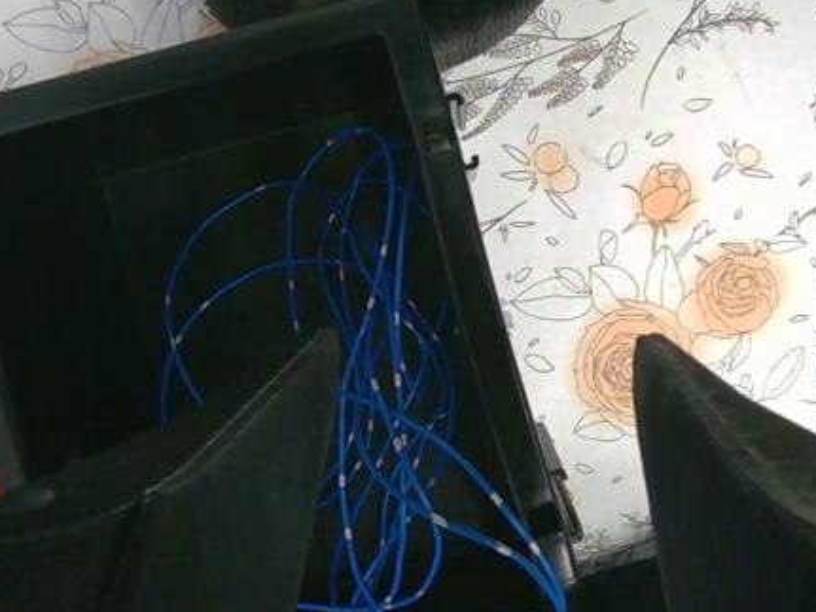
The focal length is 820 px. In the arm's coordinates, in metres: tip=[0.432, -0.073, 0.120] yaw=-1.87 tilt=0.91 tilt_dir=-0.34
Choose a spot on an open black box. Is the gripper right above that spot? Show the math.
Open black box: at (70, 198)
Spot straight below the gripper: (480, 333)
Offset right in the picture ~ -0.115 m
Offset up in the picture ~ 0.034 m
Picture right, in the arm's axes = (cos(yaw), sin(yaw)) = (cos(-1.87), sin(-1.87)) = (-0.295, -0.956)
Picture up, in the arm's axes = (-sin(yaw), cos(yaw)) = (0.956, -0.295)
Move = offset right * picture right + offset up * picture up = -0.115 * (-0.295, -0.956) + 0.034 * (0.956, -0.295) = (0.066, 0.100) m
New position = tip + move = (0.432, -0.073) + (0.066, 0.100) = (0.498, 0.027) m
Distance to move = sqrt(0.066**2 + 0.100**2) = 0.120 m
Lined up (within 0.02 m)? 0.120 >= 0.02, so no
